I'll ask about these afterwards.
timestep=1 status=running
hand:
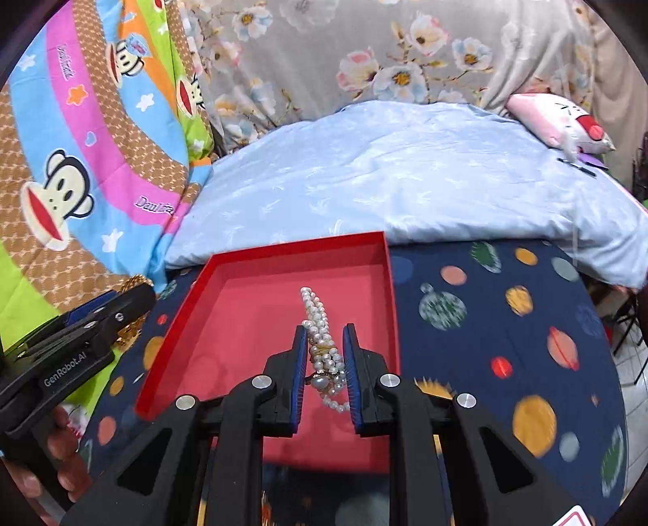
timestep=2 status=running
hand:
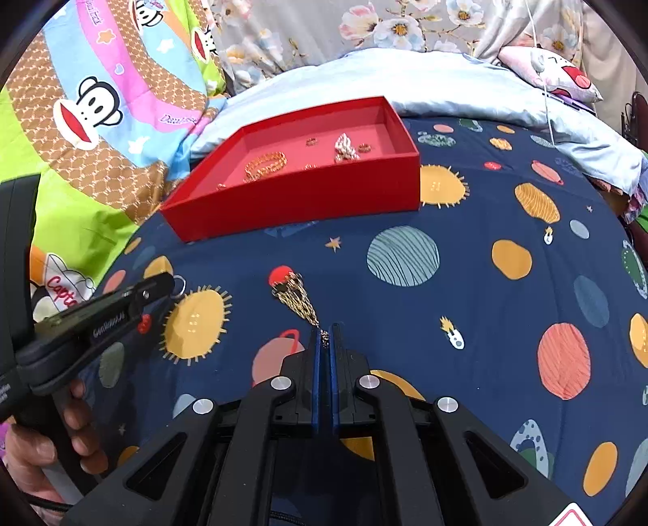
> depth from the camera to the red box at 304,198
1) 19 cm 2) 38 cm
1)
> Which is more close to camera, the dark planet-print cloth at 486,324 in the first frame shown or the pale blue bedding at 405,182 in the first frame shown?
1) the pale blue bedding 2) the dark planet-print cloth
2)
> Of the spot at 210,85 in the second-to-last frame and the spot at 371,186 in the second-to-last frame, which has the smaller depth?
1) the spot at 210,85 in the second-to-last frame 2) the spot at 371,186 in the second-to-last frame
2)
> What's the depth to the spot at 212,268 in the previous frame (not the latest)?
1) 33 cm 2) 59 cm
1)
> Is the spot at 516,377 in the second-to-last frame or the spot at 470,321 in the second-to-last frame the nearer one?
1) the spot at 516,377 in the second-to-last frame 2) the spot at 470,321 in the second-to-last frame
1)
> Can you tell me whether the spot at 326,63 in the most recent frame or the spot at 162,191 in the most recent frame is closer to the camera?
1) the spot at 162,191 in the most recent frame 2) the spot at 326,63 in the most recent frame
1)
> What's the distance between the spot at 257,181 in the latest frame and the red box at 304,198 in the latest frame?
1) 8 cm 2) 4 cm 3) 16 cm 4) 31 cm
2)
